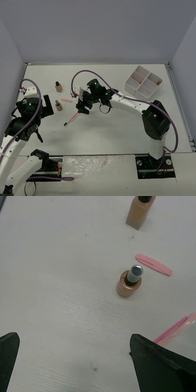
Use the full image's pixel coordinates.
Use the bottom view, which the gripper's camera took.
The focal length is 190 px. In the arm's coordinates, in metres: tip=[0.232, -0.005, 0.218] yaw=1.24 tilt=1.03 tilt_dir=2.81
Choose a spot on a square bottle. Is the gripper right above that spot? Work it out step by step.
Square bottle: at (140, 210)
Going straight down, the gripper lands at: (76, 341)
Gap right in the picture ≈ 0.111 m
Gap up in the picture ≈ 0.233 m
Picture right, in the arm's axes = (cos(yaw), sin(yaw)) = (cos(1.24), sin(1.24)) = (0.325, 0.946)
Picture up, in the arm's axes = (-sin(yaw), cos(yaw)) = (-0.946, 0.325)
Move = gap right * picture right + gap up * picture up = 0.111 * (0.325, 0.946) + 0.233 * (-0.946, 0.325) = (-0.184, 0.181) m
Goal = tip + move = (0.232, -0.005) + (-0.184, 0.181) = (0.048, 0.176) m
Distance to move = sqrt((-0.184)^2 + 0.181^2) = 0.258 m
Lined up (within 0.02 m)? 0.258 >= 0.02, so no
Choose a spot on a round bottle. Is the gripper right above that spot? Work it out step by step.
Round bottle: at (128, 283)
Going straight down, the gripper lands at: (76, 341)
Gap right in the picture ≈ 0.085 m
Gap up in the picture ≈ 0.095 m
Picture right, in the arm's axes = (cos(yaw), sin(yaw)) = (cos(1.24), sin(1.24)) = (0.325, 0.946)
Picture up, in the arm's axes = (-sin(yaw), cos(yaw)) = (-0.946, 0.325)
Move = gap right * picture right + gap up * picture up = 0.085 * (0.325, 0.946) + 0.095 * (-0.946, 0.325) = (-0.062, 0.111) m
Goal = tip + move = (0.232, -0.005) + (-0.062, 0.111) = (0.170, 0.106) m
Distance to move = sqrt((-0.062)^2 + 0.111^2) = 0.127 m
Lined up (within 0.02 m)? 0.127 >= 0.02, so no
